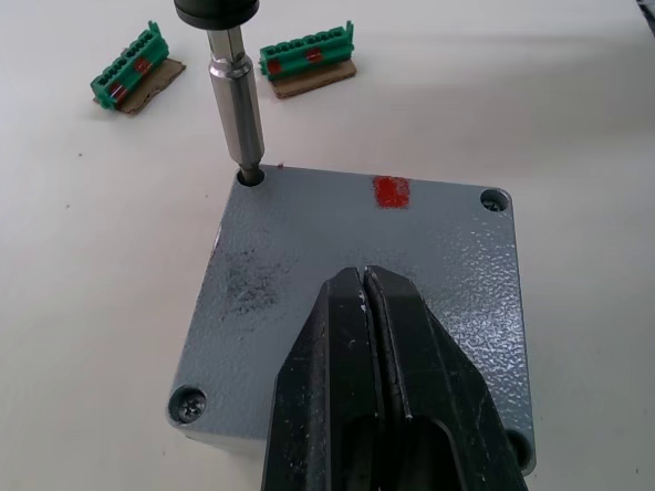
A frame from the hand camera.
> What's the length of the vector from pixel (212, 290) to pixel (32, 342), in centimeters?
8.1 cm.
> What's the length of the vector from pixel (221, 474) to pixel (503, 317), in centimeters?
8.5 cm.
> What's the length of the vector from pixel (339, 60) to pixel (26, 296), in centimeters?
16.2 cm.
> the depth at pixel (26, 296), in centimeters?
14.4 cm.
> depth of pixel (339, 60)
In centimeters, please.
20.4 cm.
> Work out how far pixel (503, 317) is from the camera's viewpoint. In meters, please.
0.100 m.
